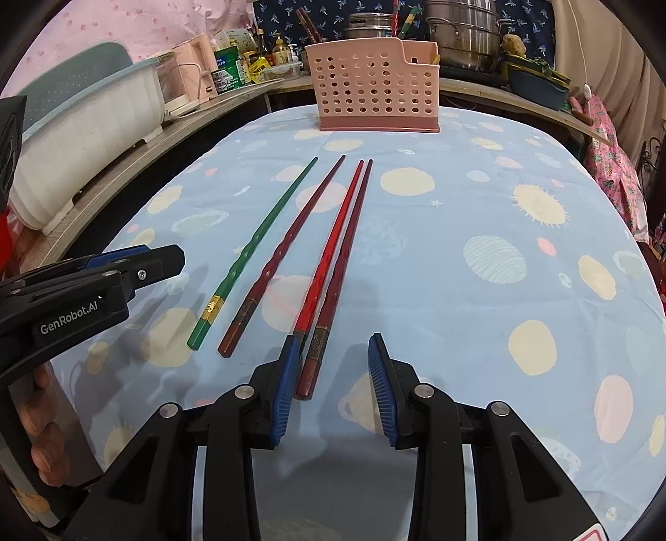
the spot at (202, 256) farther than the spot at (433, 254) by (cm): 3.4
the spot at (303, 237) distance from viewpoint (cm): 19.3
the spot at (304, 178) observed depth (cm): 25.3
